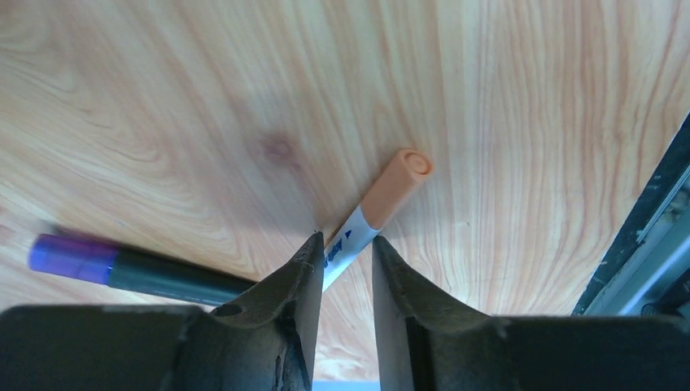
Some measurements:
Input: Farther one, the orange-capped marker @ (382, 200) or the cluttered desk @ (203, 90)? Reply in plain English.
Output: Of the two, the orange-capped marker @ (382, 200) and the cluttered desk @ (203, 90), the farther is the orange-capped marker.
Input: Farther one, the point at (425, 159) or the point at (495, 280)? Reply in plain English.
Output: Of the two, the point at (425, 159) and the point at (495, 280), the farther is the point at (495, 280).
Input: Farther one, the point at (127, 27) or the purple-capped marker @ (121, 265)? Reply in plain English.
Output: Of the two, the point at (127, 27) and the purple-capped marker @ (121, 265), the farther is the purple-capped marker @ (121, 265).
